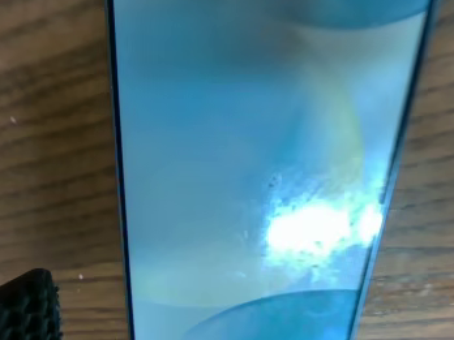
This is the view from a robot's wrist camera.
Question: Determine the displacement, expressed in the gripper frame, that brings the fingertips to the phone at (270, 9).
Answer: Should be 0.1 inches to the right, 2.2 inches up and 1.1 inches forward.

